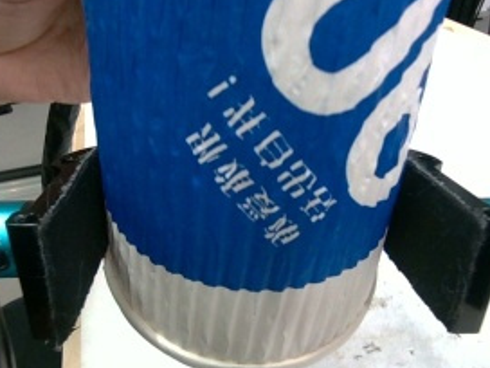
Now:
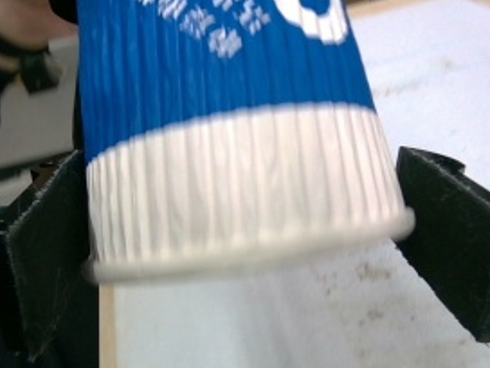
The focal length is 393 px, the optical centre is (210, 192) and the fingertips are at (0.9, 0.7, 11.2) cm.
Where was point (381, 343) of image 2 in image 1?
out of view
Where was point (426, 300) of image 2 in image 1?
[425, 332]
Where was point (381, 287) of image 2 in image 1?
[376, 318]
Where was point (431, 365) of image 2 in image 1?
out of view
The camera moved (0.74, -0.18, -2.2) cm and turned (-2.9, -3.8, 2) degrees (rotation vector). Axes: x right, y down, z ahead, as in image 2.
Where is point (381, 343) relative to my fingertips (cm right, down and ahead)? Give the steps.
Same point in image 1: out of view, so can't triangulate
Estimated depth ≈ 22.5 cm
Right of the camera = (x - centre x) · depth / focal length = (381 - 210) · 22.5 / 393 = 9.8 cm
Down from the camera = (y - centre y) · depth / focal length = (343 - 192) · 22.5 / 393 = 8.6 cm
From the fingertips = (right, down, depth) - fingertips = (9.8, 8.6, 22.5) - (0.9, 0.7, 11.2) = (8.9, 7.9, 11.3) cm
Between the fingers? no
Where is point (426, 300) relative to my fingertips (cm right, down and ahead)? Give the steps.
Same point in image 1: (425, 332)
Lens distortion: small
Without the rotation = (425, 332) rotated by (2.9, 3.8, -2) degrees = (461, 307)
Disparity in x = 461 - 426 = 35 px
Pixels from centre = 461 - 210 = 251 px
Depth = (focal length · move right - pixels from centre · move ahead) / disparity = (393 · 0.74 - 251 · (-2.2)) / 35 = (290.82 - (-552.2)) / 35 = 843.02 / 35 = 24.1 cm
Right of the camera = (x - centre x) · depth / focal length = (426 - 210) · 24.1 / 393 = 13.2 cm
Down from the camera = (y - centre y) · depth / focal length = (300 - 192) · 24.1 / 393 = 6.6 cm
From the fingertips = (right, down, depth) - fingertips = (13.2, 6.6, 24.1) - (0.9, 0.7, 11.2) = (12.3, 5.9, 12.9) cm
Between the fingers? no
